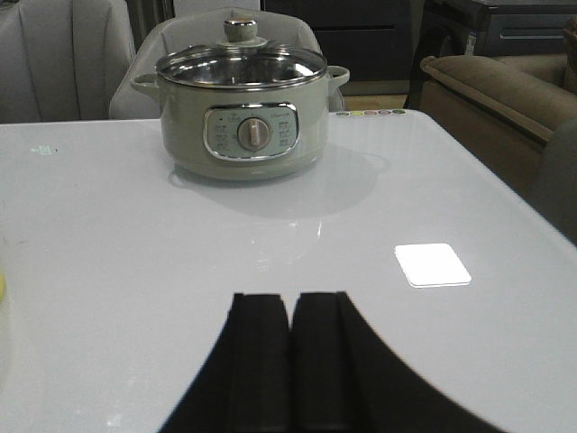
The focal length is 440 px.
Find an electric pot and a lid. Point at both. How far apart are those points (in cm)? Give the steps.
Electric pot: pixel (243, 101), depth ≈ 53.4 cm
Lid: pixel (245, 62), depth ≈ 60.8 cm
Offset across the image ≈ 7.0 cm
Depth offset = 60.8 - 53.4 = 7.4 cm
Distance = √(offset across the image² + depth offset²) = √(7.0² + 7.4²) = 10.2 cm
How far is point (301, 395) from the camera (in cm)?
8.6
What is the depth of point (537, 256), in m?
0.479
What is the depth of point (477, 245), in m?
0.494
